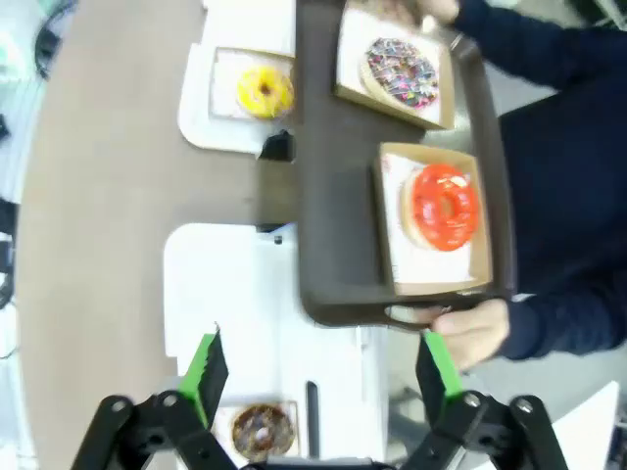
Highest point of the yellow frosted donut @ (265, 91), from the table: 1.5 in
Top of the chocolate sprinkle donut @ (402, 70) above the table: 9.7 in
